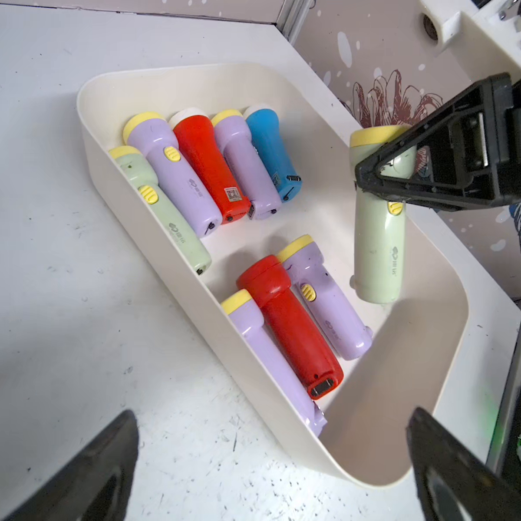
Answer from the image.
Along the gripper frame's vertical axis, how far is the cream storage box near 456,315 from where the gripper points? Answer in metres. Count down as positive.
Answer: 0.105
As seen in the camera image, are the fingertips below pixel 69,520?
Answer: no
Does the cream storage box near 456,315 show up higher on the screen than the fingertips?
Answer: yes
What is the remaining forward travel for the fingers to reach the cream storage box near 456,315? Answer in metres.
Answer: 0.186
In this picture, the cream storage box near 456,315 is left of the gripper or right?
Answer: right
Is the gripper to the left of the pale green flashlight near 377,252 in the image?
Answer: yes
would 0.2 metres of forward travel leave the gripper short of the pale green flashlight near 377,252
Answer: no
